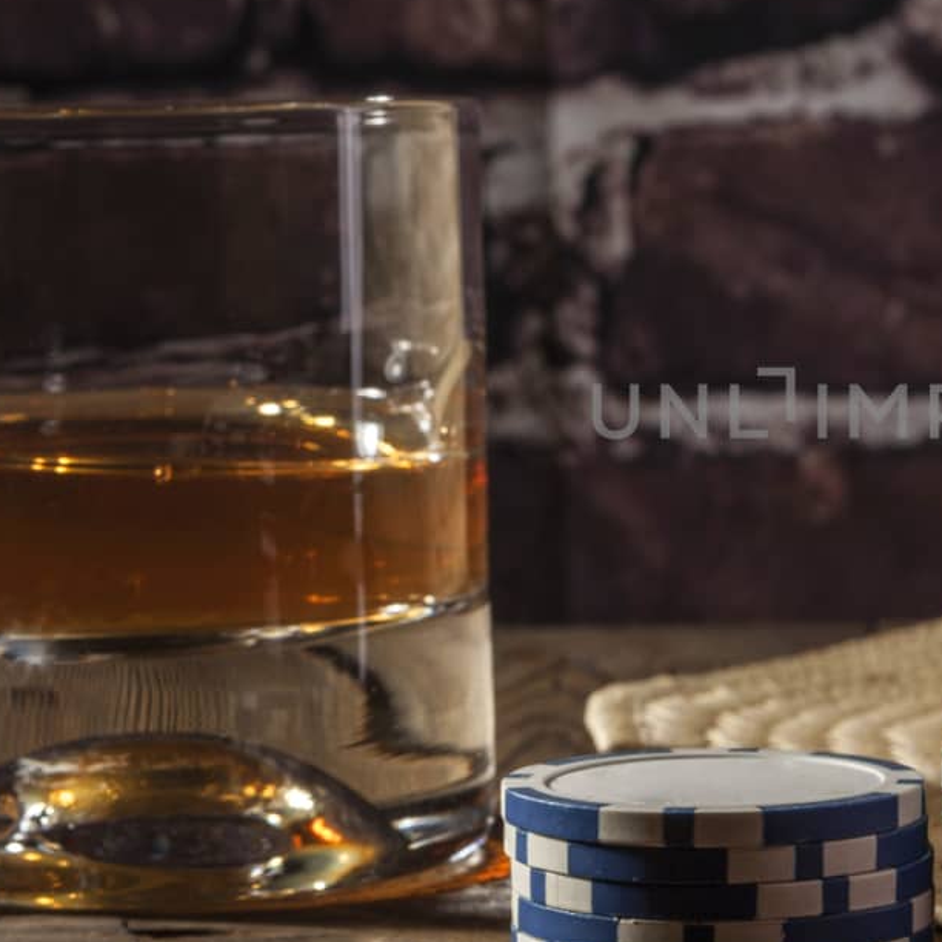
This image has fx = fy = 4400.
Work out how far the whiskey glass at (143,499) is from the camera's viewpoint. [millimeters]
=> 467 mm
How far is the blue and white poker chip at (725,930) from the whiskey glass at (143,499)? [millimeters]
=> 85 mm
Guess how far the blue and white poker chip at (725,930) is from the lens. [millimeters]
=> 427 mm
